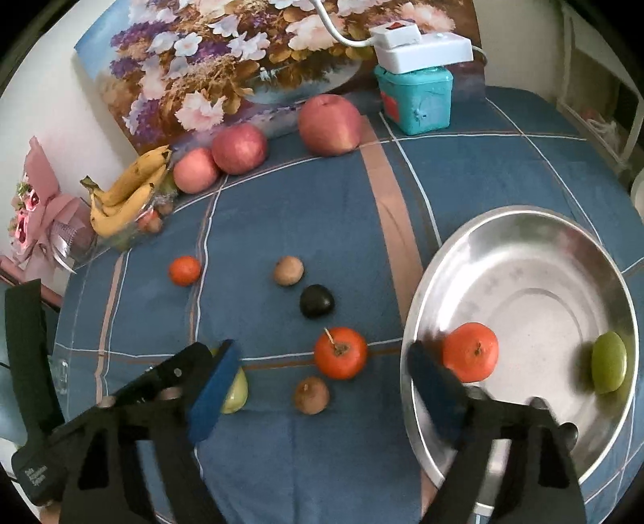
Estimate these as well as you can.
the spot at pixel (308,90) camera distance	0.27m
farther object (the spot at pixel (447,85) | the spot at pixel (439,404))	The spot at pixel (447,85)
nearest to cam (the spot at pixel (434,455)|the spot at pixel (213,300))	The spot at pixel (434,455)
